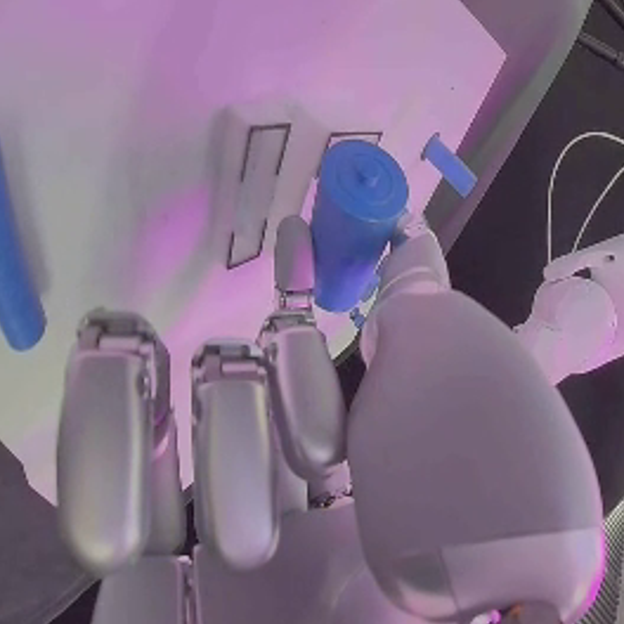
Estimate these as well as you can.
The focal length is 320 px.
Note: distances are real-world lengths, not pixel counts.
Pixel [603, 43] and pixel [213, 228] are 756 mm apart.
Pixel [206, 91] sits 89 mm from the camera.
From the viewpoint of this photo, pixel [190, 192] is 110 mm away.
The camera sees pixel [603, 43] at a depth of 365 mm.
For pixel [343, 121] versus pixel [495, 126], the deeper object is pixel [495, 126].
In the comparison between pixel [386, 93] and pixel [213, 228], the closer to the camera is pixel [213, 228].
